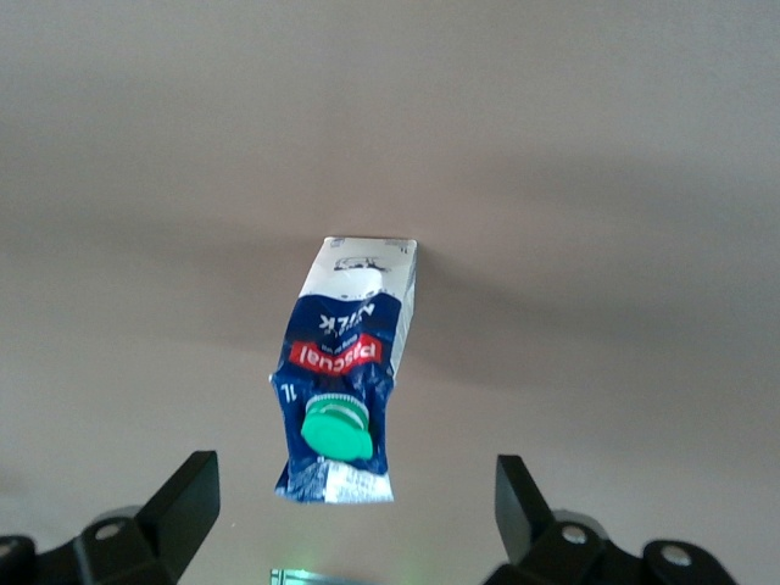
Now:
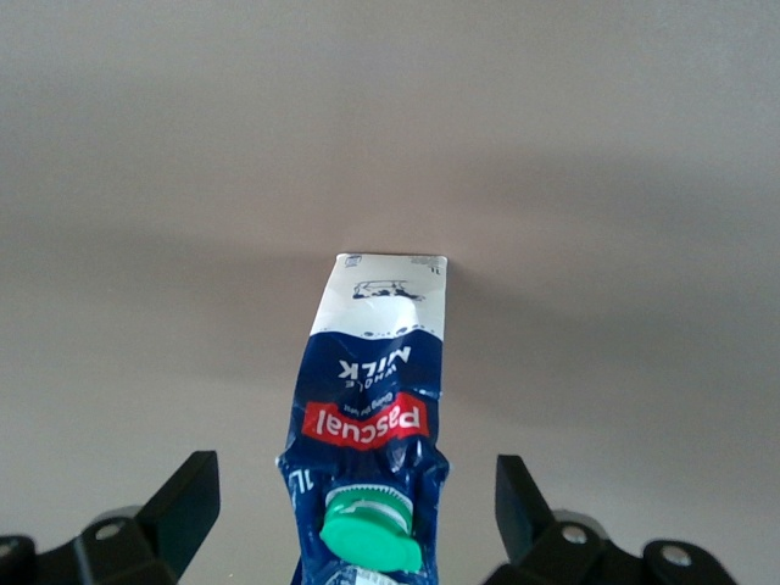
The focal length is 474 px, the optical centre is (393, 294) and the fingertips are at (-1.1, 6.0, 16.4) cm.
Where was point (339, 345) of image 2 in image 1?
[320, 304]
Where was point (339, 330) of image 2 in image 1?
[321, 294]
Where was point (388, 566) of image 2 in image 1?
[349, 454]
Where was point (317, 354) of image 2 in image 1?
[303, 309]
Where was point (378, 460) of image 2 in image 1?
[344, 381]
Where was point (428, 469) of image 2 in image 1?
[378, 384]
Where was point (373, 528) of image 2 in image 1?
[338, 424]
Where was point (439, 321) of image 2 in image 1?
[401, 288]
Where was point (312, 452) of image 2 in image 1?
[296, 373]
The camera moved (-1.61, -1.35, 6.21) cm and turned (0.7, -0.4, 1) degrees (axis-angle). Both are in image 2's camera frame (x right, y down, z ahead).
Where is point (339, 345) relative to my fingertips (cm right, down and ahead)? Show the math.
Match in image 1: (320, 304)
Lens distortion: small
Without the rotation = (320, 304) rotated by (-0.7, 0.4, -1) degrees = (324, 311)
Parallax in y = 311 − 345 = -34 px
Pixels from centre = 311 − 294 = 17 px
Depth = (focal length × move down − pixels from centre × move ahead) / parallax = (474 × (-1.35) − 17 × 6.21) / (-34) = (-639.9 − 105.57) / (-34) = -745.47 / (-34) = 21.9 cm
Right of the camera = (x − centre x) × depth / focal length = (339 − 393) × 21.9 / 474 = -2.5 cm
Down from the camera = (y − centre y) × depth / focal length = (345 − 294) × 21.9 / 474 = 2.4 cm
Offset = (right, down, depth) − fingertips = (-2.5, 2.4, 21.9) − (-1.1, 6.0, 16.4) = (-1.4, -3.6, 5.5) cm
Between the fingers? no
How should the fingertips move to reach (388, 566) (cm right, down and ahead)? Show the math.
Match in image 1: (349, 454)
Lens distortion: small
Without the rotation = (349, 454) rotated by (-0.7, 0.4, -1) degrees = (355, 461)
Parallax in y = 461 − 566 = -105 px
Pixels from centre = 461 − 294 = 167 px
Depth = (focal length × move down − pixels from centre × move ahead) / parallax = (474 × (-1.35) − 167 × 6.21) / (-105) = (-639.9 − 1037.07) / (-105) = -1676.97 / (-105) = 16.0 cm
Right of the camera = (x − centre x) × depth / focal length = (388 − 393) × 16.0 / 474 = -0.2 cm
Down from the camera = (y − centre y) × depth / focal length = (566 − 294) × 16.0 / 474 = 9.2 cm
Offset = (right, down, depth) − fingertips = (-0.2, 9.2, 16.0) − (-1.1, 6.0, 16.4) = (0.9, 3.2, -0.4) cm
Between the fingers? no
